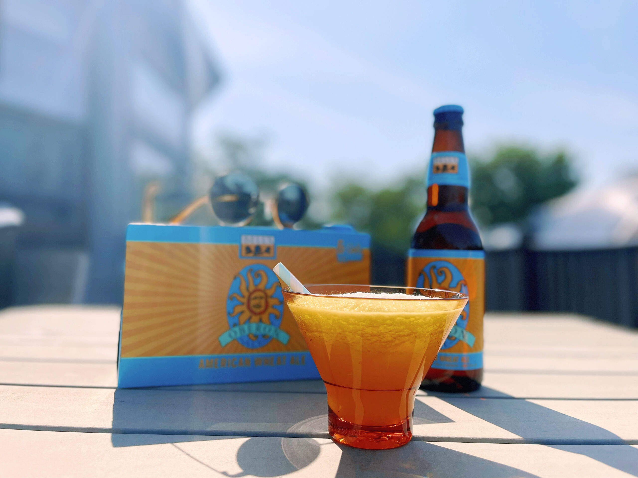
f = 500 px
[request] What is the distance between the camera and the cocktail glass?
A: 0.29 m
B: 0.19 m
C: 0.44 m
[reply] A
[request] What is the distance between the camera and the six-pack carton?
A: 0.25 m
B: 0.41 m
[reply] B
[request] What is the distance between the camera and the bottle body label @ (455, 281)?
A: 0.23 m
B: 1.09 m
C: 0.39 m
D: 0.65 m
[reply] C
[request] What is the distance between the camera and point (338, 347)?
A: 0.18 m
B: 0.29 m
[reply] B
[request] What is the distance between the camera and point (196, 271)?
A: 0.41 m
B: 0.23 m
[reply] A
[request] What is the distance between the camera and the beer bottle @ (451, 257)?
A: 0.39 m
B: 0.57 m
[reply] A
